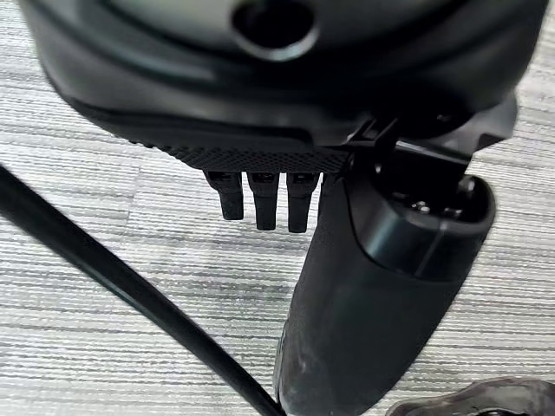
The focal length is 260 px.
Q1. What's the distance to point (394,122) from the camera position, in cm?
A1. 5.5 cm.

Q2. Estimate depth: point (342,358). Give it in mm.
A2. 69 mm.

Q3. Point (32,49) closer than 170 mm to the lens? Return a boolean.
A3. False

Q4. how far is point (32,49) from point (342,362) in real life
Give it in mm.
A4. 459 mm.

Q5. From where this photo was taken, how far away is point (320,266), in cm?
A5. 6.6 cm.

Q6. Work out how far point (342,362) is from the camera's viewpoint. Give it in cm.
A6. 7.0 cm.

